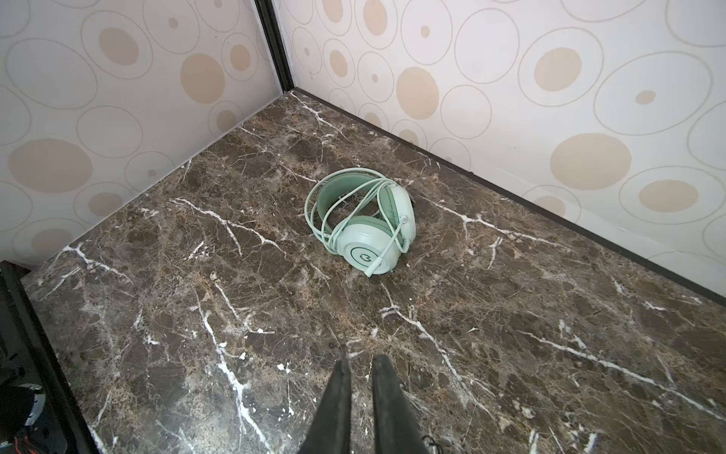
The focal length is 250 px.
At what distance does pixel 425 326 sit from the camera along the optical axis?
0.398 meters

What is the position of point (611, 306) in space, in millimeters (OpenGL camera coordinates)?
(390, -122, -399)

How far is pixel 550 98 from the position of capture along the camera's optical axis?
15.87 inches

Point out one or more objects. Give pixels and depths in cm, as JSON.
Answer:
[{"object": "mint-green headphones", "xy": [365, 224], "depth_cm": 38.1}]

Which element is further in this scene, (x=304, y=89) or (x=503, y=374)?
(x=304, y=89)

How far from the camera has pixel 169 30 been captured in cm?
53.2

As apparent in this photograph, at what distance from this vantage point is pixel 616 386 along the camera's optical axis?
347mm

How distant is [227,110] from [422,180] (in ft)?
1.856

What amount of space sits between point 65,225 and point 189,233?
0.960 feet

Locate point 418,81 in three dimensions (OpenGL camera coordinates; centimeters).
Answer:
(11.6, 27.6, -53.0)

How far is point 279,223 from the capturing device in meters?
0.514

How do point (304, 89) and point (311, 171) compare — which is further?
point (304, 89)

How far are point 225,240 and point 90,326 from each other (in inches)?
9.39

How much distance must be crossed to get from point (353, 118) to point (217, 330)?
0.535 m

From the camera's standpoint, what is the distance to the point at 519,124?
0.459 m

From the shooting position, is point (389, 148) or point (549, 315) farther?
point (389, 148)

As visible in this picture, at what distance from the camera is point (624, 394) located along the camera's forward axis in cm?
34.2

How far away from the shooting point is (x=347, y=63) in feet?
2.017
